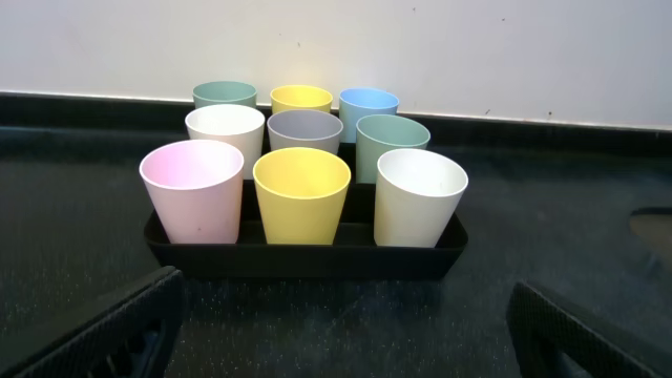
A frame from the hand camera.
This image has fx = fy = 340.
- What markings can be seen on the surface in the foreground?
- Small pale specks
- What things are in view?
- Nine cups, a black tray, a dark counter, a pale wall and gripper fingers
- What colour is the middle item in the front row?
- The middle item in the front row is yellow.
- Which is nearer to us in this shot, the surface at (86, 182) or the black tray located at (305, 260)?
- the black tray located at (305, 260)
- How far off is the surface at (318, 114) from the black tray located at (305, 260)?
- about 15.8 centimetres
